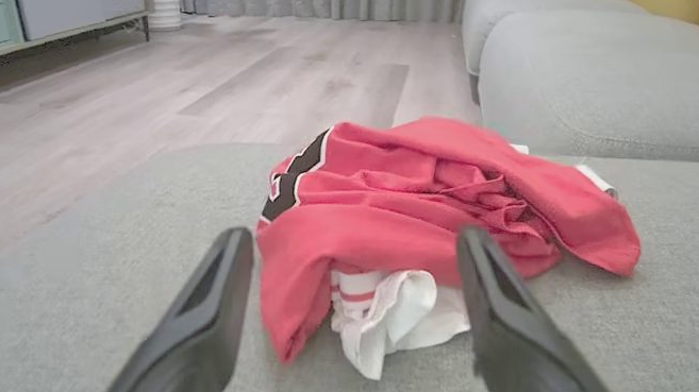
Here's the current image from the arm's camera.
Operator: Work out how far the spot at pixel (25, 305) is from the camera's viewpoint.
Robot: 28.3 cm
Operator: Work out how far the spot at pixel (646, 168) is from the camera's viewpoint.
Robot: 42.8 cm
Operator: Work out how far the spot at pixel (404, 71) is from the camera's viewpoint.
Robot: 231.3 cm
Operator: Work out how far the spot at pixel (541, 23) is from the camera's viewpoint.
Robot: 125.4 cm
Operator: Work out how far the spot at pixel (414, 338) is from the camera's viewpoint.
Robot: 23.7 cm
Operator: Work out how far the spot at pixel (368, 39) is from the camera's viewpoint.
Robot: 296.6 cm
